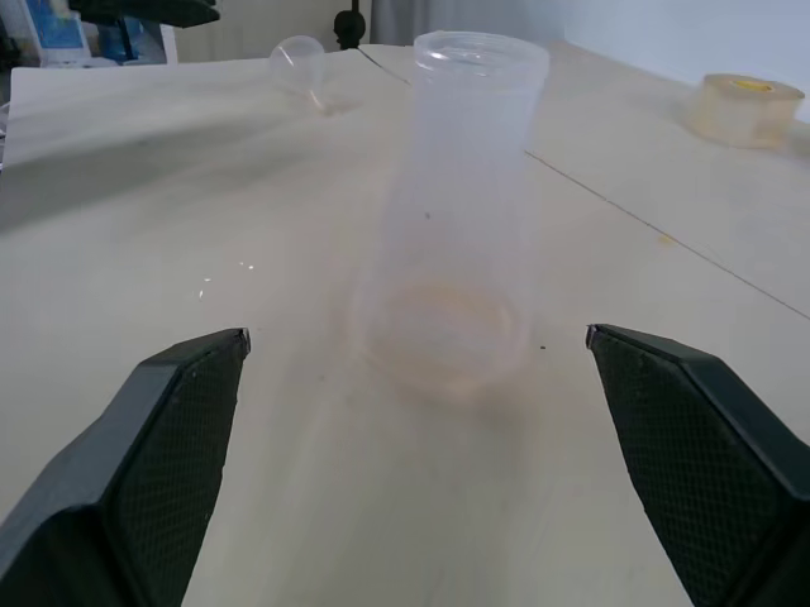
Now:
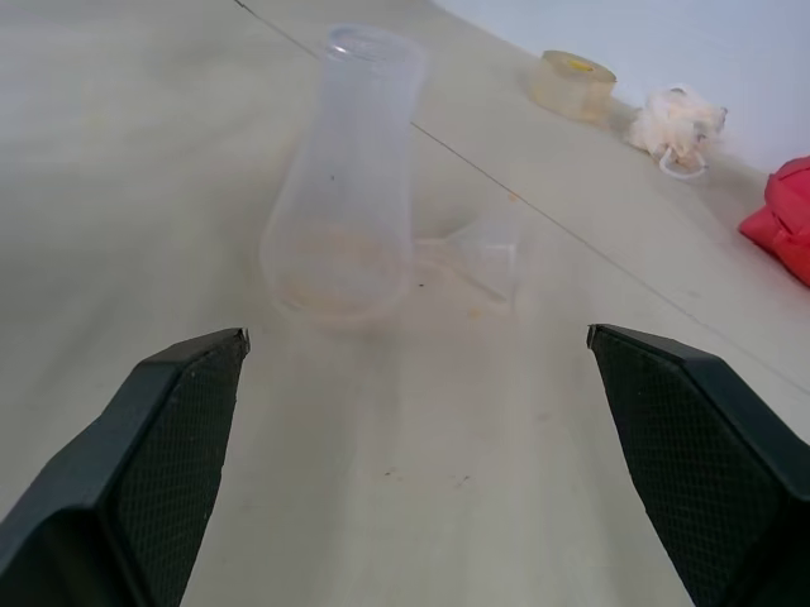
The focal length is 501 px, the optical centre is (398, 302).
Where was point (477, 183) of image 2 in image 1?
[619, 226]
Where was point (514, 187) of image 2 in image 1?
[667, 229]
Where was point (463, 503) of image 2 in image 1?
out of view
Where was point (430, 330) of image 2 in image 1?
[553, 406]
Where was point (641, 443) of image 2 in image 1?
on the gripper
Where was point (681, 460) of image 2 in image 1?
on the gripper
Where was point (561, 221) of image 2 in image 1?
[733, 268]
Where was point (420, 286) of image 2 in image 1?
[542, 349]
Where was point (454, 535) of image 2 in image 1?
out of view
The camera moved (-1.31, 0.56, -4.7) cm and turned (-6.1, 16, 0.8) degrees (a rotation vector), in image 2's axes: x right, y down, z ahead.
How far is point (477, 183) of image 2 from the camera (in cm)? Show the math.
In image 1: (619, 226)
Lens distortion: small
With the camera's turn undone = (619, 226) rotated by (6.1, -16, -0.8) degrees = (468, 176)
Parallax in x = 468 − 477 = -9 px, too small to triangulate
Estimated depth ≈ 42.7 cm
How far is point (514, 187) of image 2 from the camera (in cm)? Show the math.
In image 1: (667, 229)
Lens distortion: small
With the camera's turn undone = (667, 229) rotated by (6.1, -16, -0.8) degrees = (509, 181)
Parallax in y = 181 − 187 = -6 px, too small to triangulate
Estimated depth ≈ 44.0 cm
